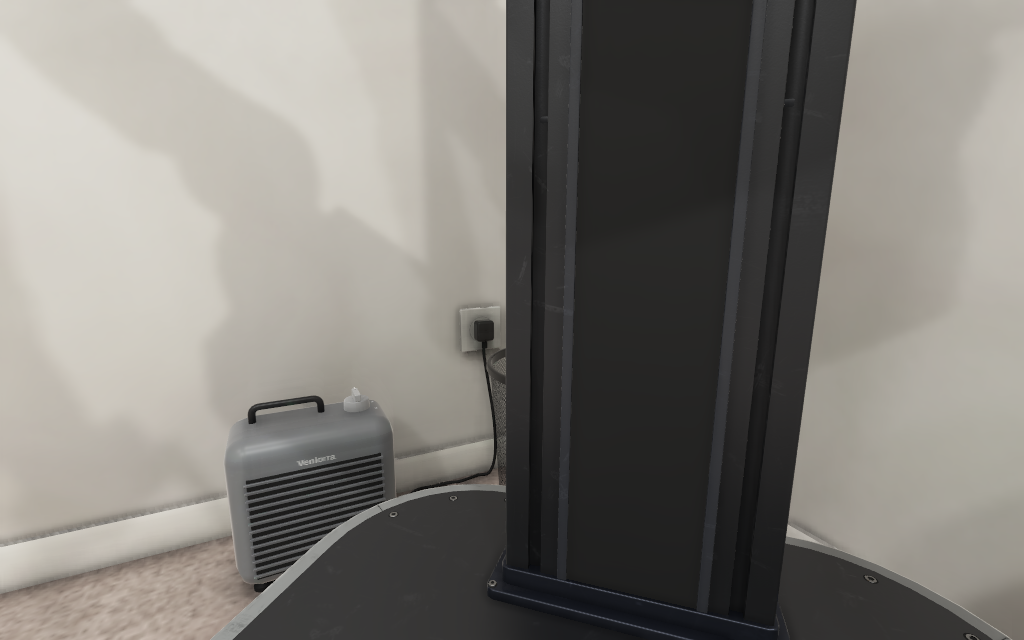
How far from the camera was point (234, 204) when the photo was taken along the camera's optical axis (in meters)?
0.689

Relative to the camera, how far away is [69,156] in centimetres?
59.8

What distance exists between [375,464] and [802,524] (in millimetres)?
623

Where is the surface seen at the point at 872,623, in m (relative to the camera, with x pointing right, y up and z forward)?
(0.223, -0.188, 0.287)

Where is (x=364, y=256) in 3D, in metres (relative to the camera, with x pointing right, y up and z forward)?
(-0.251, 0.108, 0.787)

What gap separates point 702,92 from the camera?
0.224 metres

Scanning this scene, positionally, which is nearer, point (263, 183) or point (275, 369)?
point (263, 183)

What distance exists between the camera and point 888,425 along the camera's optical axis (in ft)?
1.850

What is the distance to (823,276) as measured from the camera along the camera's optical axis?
0.616 m

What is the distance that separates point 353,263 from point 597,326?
617 mm

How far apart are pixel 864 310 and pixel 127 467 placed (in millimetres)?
1039

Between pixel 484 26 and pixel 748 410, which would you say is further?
pixel 484 26

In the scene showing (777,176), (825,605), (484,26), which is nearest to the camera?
(777,176)

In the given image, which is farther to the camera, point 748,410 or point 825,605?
point 825,605

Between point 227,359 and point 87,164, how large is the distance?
1.018 feet

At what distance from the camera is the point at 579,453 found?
0.278m

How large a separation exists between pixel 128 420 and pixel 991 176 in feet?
3.616

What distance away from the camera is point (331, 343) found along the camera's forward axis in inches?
30.97

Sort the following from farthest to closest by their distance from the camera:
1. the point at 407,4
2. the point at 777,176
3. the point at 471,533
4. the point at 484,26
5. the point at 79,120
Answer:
the point at 484,26, the point at 407,4, the point at 79,120, the point at 471,533, the point at 777,176

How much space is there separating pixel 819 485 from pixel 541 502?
1.810ft

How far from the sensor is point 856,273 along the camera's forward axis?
22.86 inches

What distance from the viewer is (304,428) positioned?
636 millimetres

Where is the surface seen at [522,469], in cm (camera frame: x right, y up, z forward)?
(0.7, -9.4, 29.2)
